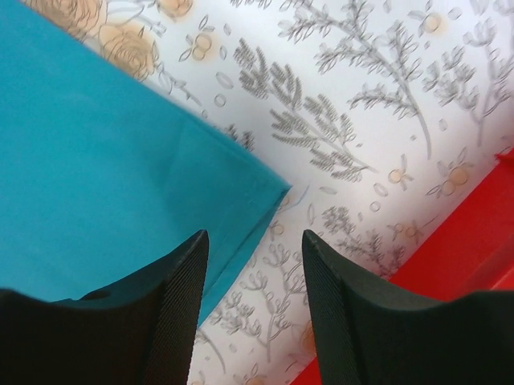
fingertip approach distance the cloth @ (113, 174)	1.9 in
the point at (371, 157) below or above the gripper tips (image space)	above
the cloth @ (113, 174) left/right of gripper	left
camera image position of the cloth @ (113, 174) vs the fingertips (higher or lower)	higher
